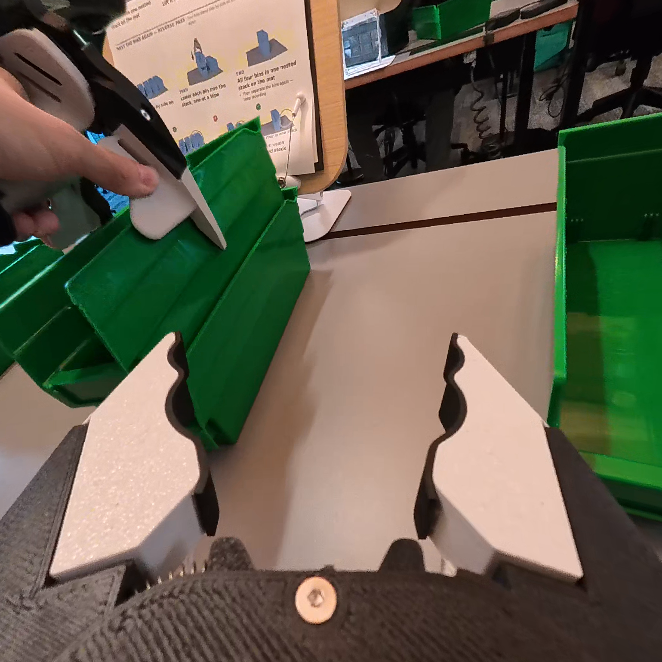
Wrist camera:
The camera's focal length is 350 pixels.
Input: what is distance of the spot at pixel <526, 201> to the camera
Output: approximately 45.0 centimeters
Input: The spot at pixel <223, 527> nearer to the lens than the spot at pixel <458, 292>? (yes/no)
Output: yes
Input: In three-dimensional space, how far apart are the bench at pixel <395, 303> and the spot at pixel <174, 370>?
Output: approximately 29.7 centimeters
Input: ok so the bench at pixel <395, 303> and the spot at pixel <174, 370>, which one is further away from the camera in this shot
Output: the bench at pixel <395, 303>
Input: How far away does the spot at pixel <129, 86> sit from the point where this was shot?
Output: approximately 20.6 centimeters
Input: Of the spot at pixel <591, 83> and the spot at pixel <324, 73>, is the latter farther from the camera? (yes/no)
Output: no
Input: I need the actual distance from the spot at pixel <591, 83> to the spot at pixel <129, 86>, not the on-screen one.
Output: approximately 352.8 centimeters
